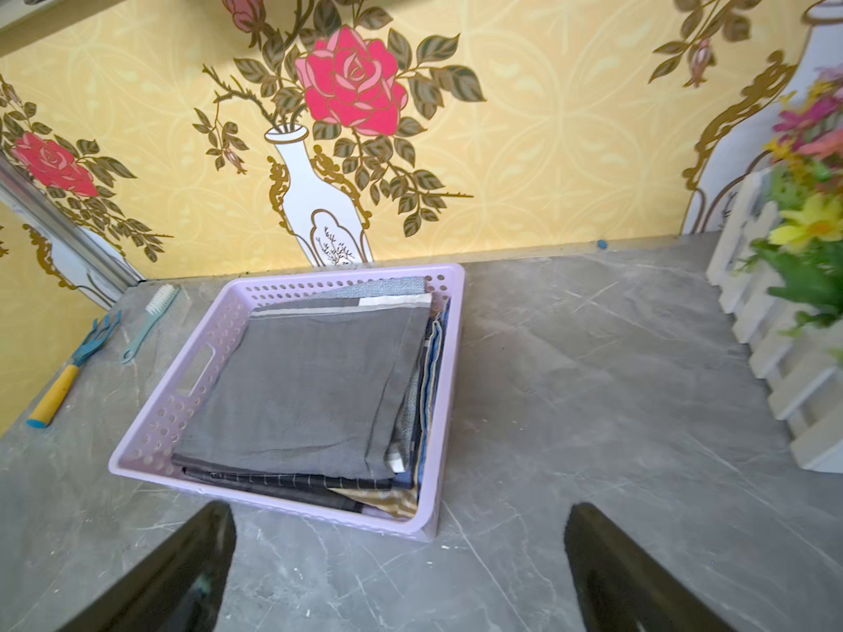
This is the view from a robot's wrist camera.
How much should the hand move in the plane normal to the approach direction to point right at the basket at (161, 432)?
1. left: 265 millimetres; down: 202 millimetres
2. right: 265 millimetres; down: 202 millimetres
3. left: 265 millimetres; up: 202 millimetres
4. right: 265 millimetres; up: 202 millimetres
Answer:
1. left: 265 millimetres; down: 202 millimetres
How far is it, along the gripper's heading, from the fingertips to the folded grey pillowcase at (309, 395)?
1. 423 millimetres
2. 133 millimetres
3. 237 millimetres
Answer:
3. 237 millimetres
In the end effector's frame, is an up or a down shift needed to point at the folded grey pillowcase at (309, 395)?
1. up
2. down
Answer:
2. down
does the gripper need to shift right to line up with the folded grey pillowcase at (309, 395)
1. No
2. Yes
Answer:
1. No
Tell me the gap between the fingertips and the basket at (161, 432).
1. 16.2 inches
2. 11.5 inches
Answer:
1. 16.2 inches
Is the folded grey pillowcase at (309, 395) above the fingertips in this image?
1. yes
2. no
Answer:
1. yes
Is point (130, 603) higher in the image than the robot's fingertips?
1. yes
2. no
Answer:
2. no
